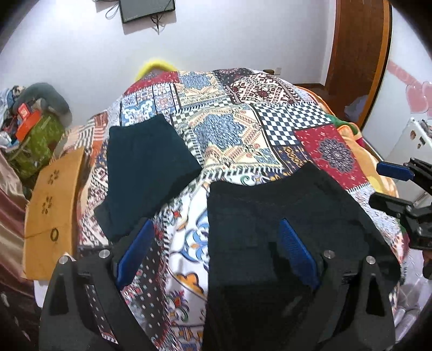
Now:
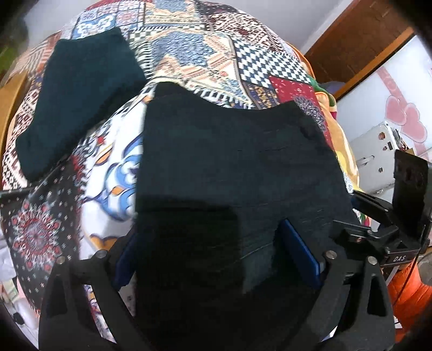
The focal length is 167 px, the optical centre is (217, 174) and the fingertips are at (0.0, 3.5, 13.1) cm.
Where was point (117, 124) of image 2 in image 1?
[187, 203]
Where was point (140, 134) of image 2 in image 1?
[206, 209]
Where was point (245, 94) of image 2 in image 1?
[276, 159]
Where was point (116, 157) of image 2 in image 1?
[191, 225]
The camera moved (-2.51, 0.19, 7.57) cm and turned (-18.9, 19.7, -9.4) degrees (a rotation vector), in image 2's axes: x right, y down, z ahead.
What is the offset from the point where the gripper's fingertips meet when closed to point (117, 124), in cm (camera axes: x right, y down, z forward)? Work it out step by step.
Same point in image 1: (187, 203)
Lens distortion: too large to triangulate
Depth by eye: about 14.4 cm
Right of the camera: about -10.3 cm
Down from the camera: about -5.1 cm
Offset = (right, down, depth) - fingertips = (-10.3, -5.1, 14.4) - (0.0, 3.5, 13.1) = (-10.3, -8.6, 1.3) cm
Between the fingers? no
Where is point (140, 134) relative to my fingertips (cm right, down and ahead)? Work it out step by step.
Same point in image 1: (206, 209)
Lens distortion: too large to triangulate
Depth by eye: about 13.6 cm
Right of the camera: about -6.9 cm
Down from the camera: about -3.6 cm
Offset = (right, down, depth) - fingertips = (-6.9, -3.6, 13.6) - (0.0, 3.5, 13.1) = (-6.9, -7.1, 0.5) cm
Between the fingers? no
